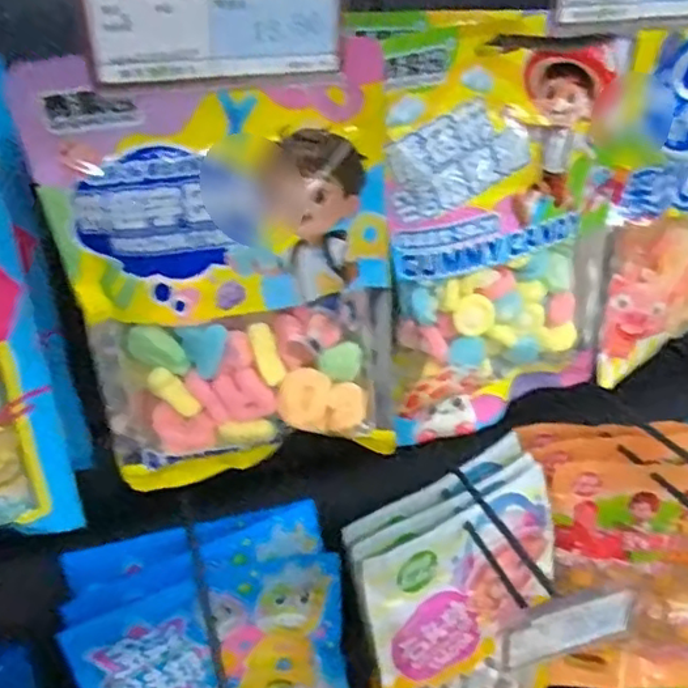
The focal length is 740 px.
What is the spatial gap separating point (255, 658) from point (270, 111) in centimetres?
36.2

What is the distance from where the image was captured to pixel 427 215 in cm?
39.0

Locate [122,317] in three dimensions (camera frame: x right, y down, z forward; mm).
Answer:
(-113, -14, 380)

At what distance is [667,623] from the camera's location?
0.611 m

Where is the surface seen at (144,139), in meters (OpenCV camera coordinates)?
(-0.094, -0.096, 0.351)

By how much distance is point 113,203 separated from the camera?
1.174 feet

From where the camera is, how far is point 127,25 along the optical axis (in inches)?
8.72

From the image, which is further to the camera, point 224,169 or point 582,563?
point 582,563

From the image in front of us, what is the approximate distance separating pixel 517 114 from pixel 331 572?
1.045 feet

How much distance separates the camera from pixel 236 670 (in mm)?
500

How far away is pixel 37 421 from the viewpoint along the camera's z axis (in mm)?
382

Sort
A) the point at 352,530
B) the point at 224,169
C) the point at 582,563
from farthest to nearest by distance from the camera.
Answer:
the point at 582,563 > the point at 352,530 > the point at 224,169

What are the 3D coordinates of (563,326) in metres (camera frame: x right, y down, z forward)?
(0.141, -0.011, 0.470)

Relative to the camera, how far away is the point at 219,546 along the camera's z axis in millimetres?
518

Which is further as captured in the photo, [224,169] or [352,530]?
[352,530]

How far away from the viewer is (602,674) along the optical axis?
63.9 cm

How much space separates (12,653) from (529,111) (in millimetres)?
442

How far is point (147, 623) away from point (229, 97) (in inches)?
13.33

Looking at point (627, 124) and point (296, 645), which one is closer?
point (627, 124)

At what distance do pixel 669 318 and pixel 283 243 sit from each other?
0.971 ft

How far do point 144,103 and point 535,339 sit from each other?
0.869ft

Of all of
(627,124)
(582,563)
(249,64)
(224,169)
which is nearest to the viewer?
(249,64)

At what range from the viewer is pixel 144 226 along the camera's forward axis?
1.187ft
